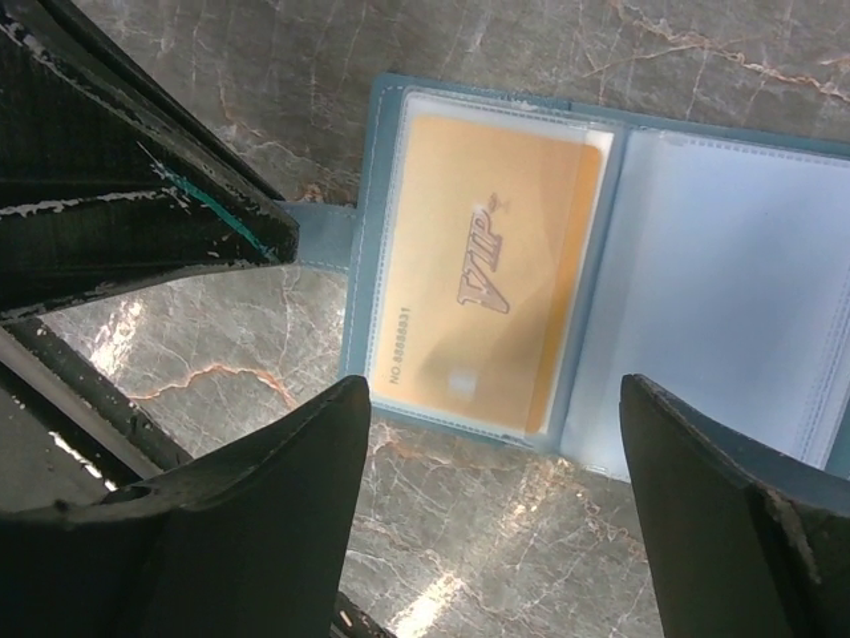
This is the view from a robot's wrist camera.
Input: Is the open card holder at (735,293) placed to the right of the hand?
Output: Yes.
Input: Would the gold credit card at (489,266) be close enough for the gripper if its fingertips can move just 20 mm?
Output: No.
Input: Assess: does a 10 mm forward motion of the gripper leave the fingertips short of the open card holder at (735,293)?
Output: Yes.
